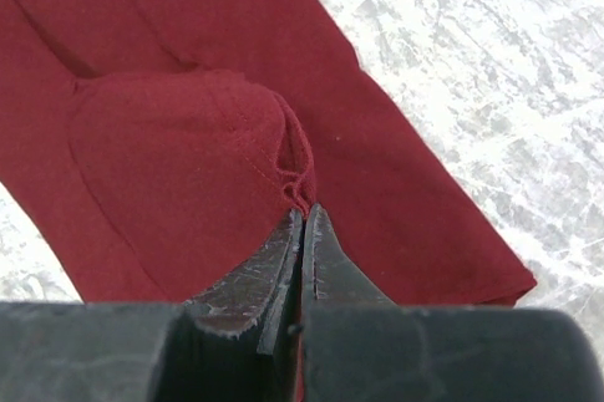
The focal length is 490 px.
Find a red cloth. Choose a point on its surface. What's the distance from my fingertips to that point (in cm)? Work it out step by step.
Where the fingertips would meet: at (306, 220), depth ≈ 14.9 cm
Red cloth: at (123, 40), depth ≈ 34.1 cm
Forward = object depth - fingertip depth = 34.1 - 14.9 = 19.2 cm
Right of the fingertips ≈ -13.4 cm
Down from the fingertips ≈ -10.2 cm
Distance = sqrt(forward^2 + right^2 + down^2) = sqrt(19.2^2 + (-13.4)^2 + (-10.2)^2) = 25.5 cm
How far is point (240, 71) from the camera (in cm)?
33.6
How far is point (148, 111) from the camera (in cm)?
31.0
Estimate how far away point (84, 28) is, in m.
0.340
